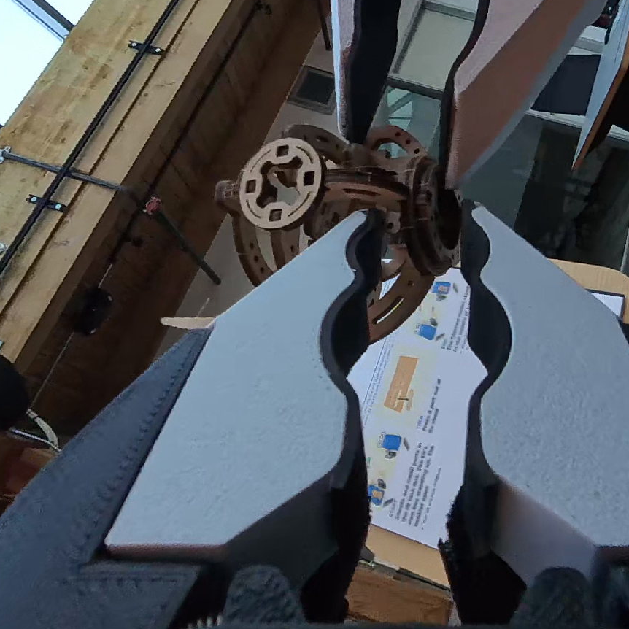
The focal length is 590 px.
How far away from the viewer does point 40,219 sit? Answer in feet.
The distance from the camera to point 40,219 is 11.8 feet.
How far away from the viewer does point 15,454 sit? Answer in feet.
The distance from the camera to point 15,454 is 10.4 feet.
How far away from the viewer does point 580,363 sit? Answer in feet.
The distance from the camera to point 580,363 is 0.3 feet.
